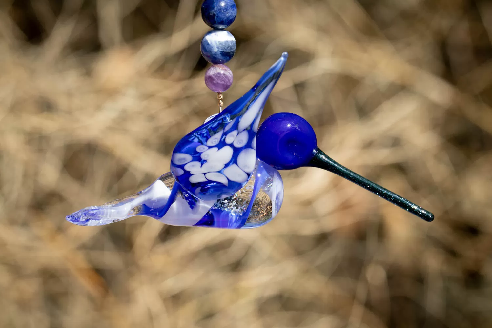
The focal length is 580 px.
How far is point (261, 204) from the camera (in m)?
0.163
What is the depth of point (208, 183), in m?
0.151
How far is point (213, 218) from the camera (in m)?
0.163
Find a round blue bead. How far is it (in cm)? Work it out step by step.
Location: (286, 141)
Edges: (256, 139), (316, 143)
Size in pixels = sqrt((316 - 256)^2 + (143 - 139)^2) = 60 px
Physical size ≈ 1.6 cm
Depth = focal length * physical size / size in pixels = 580 * 1.6 / 60 = 15.5 cm
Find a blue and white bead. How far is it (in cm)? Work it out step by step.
Location: (218, 47)
Edges: (201, 54), (234, 38)
Size in pixels = sqrt((234 - 201)^2 + (54 - 38)^2) = 37 px
Physical size ≈ 1.1 cm
Depth = focal length * physical size / size in pixels = 580 * 1.1 / 37 = 17.2 cm
